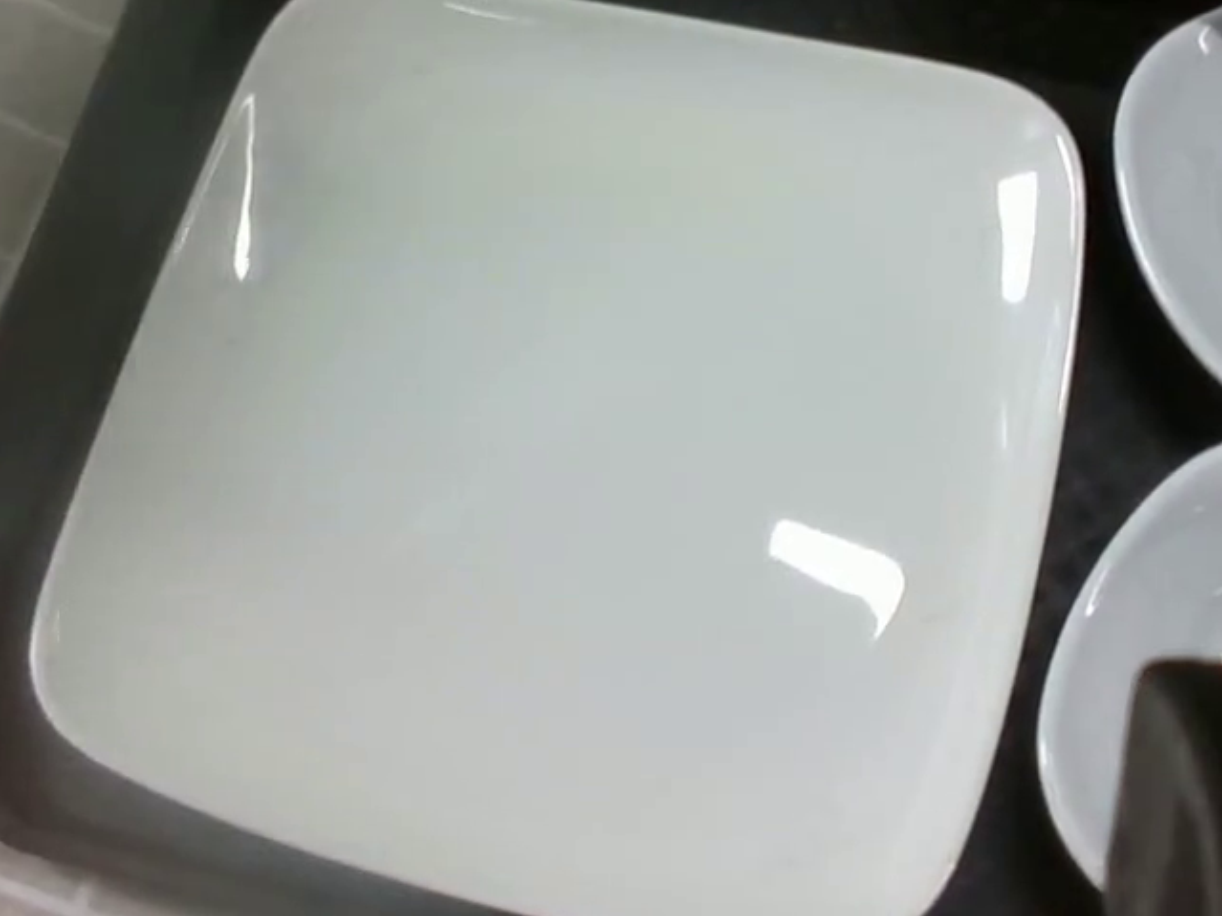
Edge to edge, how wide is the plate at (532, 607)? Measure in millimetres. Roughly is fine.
242 mm.
